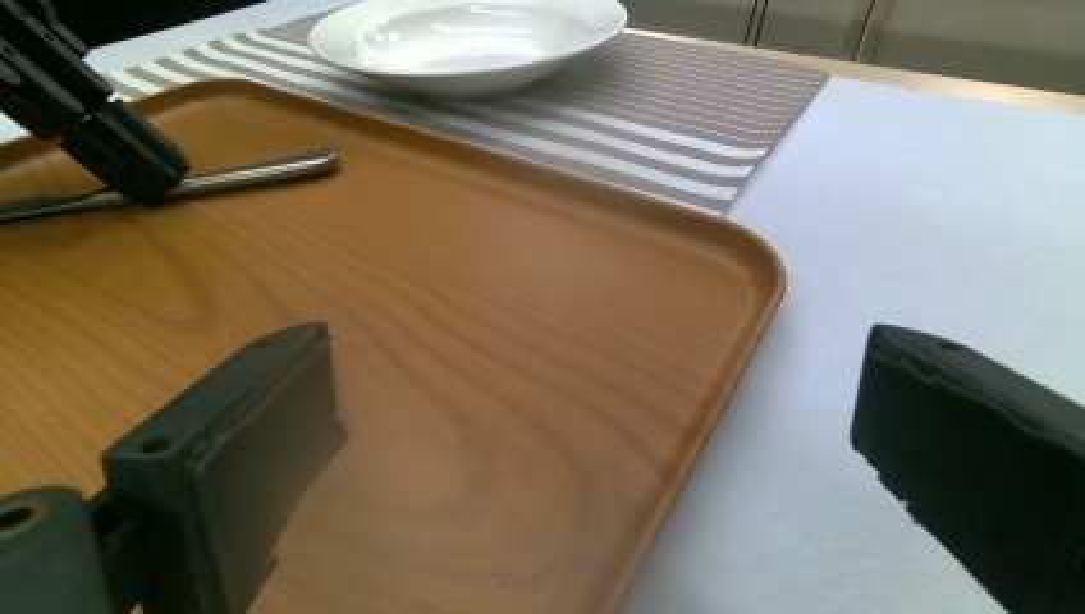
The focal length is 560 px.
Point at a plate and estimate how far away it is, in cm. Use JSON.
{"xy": [454, 47], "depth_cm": 41.5}
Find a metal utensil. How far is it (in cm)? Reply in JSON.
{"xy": [293, 167], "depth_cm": 27.1}
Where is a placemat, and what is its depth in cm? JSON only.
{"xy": [661, 116], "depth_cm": 32.3}
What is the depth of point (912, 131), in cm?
30.6
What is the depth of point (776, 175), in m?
0.274
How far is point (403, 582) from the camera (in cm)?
13.3
